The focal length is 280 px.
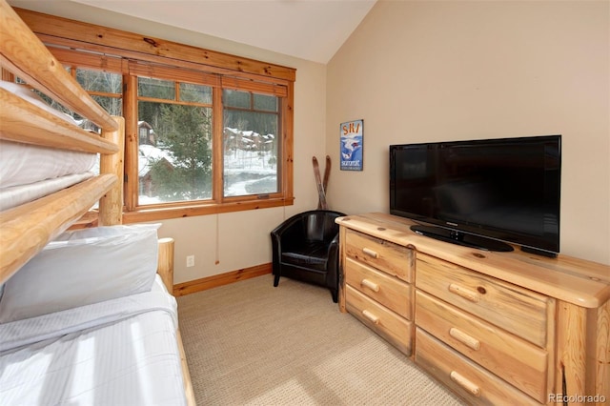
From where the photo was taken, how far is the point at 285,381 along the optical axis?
1.70 meters

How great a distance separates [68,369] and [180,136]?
221cm

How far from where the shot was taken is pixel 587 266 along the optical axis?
1413 millimetres

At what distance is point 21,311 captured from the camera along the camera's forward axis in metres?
1.19

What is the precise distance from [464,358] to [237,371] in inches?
52.7

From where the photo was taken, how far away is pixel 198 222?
9.29 ft

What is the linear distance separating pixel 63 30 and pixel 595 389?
3.76 metres

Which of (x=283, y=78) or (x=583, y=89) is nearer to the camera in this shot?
(x=583, y=89)

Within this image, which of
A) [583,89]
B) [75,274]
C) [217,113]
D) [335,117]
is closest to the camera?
[75,274]

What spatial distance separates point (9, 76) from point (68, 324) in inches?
79.6

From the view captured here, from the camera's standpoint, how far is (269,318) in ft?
7.79

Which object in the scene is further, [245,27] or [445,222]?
[245,27]

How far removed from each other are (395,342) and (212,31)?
3.11 m

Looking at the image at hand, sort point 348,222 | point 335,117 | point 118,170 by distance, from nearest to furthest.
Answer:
point 118,170 → point 348,222 → point 335,117

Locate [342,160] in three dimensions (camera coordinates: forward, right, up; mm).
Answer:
(3287, 439, 494)

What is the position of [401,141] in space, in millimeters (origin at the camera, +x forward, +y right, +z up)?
(2602, 893, 567)

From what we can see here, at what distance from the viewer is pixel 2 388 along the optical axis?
0.84 m

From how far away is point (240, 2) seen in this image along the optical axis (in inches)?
98.0

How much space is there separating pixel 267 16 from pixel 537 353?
3140mm

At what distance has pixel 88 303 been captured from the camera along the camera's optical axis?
1.30 metres

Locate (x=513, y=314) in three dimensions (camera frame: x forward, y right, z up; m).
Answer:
(1.32, 0.97, -0.52)

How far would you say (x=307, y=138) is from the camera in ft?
11.3
